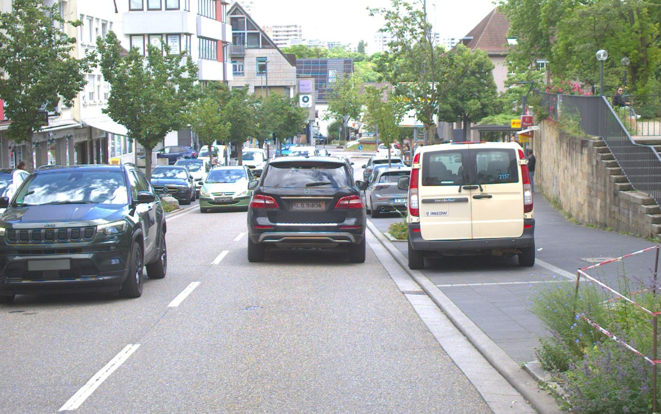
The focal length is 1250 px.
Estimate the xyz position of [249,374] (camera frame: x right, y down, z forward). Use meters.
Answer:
(-0.61, 1.25, 9.42)

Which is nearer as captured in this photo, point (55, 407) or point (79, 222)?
point (55, 407)

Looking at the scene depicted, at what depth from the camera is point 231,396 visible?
8531 mm

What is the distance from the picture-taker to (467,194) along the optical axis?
17.9 metres

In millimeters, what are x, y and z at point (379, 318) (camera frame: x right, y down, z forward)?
(516, 1158, 13076)

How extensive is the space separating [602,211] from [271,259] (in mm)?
10468

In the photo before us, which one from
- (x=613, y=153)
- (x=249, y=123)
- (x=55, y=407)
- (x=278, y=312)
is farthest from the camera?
(x=249, y=123)

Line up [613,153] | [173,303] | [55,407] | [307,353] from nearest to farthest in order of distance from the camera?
[55,407] → [307,353] → [173,303] → [613,153]

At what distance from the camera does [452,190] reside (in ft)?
58.7

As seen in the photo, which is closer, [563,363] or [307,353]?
[563,363]

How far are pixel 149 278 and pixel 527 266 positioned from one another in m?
6.33

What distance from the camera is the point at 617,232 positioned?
25.7 m

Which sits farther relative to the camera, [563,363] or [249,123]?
[249,123]

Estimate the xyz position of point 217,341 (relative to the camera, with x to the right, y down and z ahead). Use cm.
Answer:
(-103, 122, 1135)

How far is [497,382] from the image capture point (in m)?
9.33

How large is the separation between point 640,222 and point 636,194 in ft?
1.88

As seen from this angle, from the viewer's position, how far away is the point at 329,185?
1923 cm

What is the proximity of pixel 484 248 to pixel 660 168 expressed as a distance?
23.5ft

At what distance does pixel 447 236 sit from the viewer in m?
17.9

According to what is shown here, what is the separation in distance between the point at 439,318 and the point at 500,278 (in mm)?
4064

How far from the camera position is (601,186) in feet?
91.0

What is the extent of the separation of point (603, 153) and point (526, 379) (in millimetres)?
18890

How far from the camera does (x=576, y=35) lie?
49912 millimetres
